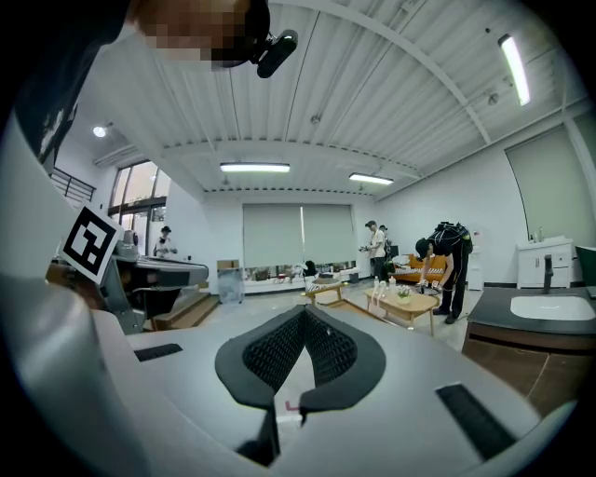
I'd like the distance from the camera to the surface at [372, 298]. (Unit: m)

Around 1.576 m

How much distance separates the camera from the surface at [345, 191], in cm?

Around 426.0 cm

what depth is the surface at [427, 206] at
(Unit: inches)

Around 111.6 in

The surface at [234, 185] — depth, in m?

Around 3.278 m

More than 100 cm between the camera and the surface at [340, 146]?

Yep

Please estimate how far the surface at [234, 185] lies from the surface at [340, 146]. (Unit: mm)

Around 2692 mm

